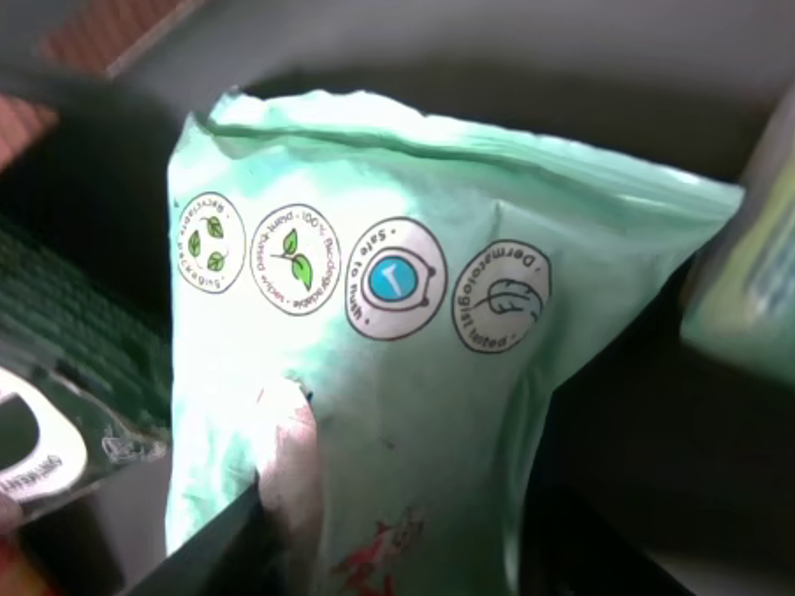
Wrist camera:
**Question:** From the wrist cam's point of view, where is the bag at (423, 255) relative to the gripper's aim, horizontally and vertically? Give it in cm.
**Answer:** Translate 0.3cm to the right and 4.9cm up.

